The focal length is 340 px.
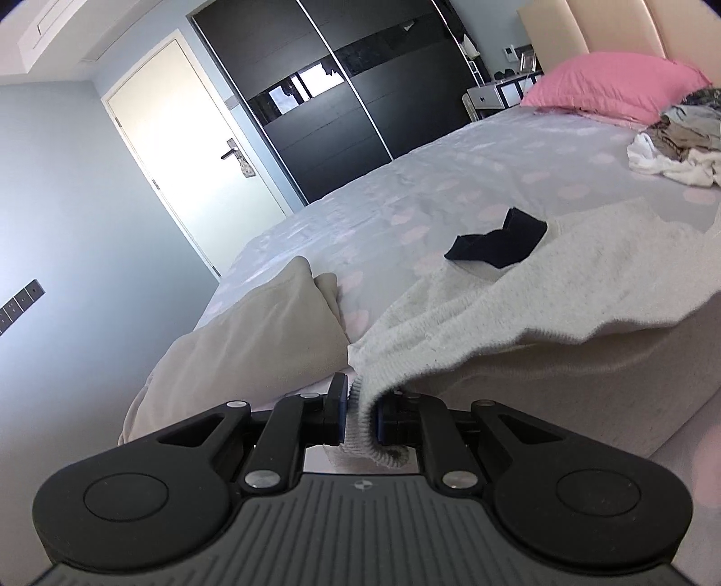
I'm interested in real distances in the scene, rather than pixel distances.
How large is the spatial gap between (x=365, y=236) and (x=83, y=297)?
1579 mm

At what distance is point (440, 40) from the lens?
194.8 centimetres

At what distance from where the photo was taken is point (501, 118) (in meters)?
1.296

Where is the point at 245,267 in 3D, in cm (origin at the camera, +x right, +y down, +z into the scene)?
(-45.1, -12.6, 125.8)

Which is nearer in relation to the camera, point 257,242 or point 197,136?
point 257,242

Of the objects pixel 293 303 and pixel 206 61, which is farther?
pixel 206 61

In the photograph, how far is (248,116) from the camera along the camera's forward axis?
212.7 centimetres

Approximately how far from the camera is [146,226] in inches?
81.81

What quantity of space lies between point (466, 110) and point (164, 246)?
2.526 meters

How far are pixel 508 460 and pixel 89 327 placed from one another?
1922 mm

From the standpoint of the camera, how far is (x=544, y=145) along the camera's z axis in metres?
0.802

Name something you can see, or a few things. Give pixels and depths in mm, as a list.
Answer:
- beige pillow [253, 352]: 495 mm
- dotted bedspread [450, 189]: 849 mm

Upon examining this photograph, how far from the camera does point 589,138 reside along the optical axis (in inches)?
27.81

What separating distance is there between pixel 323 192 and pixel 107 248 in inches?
64.85

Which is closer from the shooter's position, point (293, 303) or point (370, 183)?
point (293, 303)

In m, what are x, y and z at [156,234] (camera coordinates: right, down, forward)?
(-1.547, -0.499, 2.169)

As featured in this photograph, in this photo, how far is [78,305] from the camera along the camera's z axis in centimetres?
128.9

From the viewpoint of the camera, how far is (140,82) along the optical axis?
1.824 m
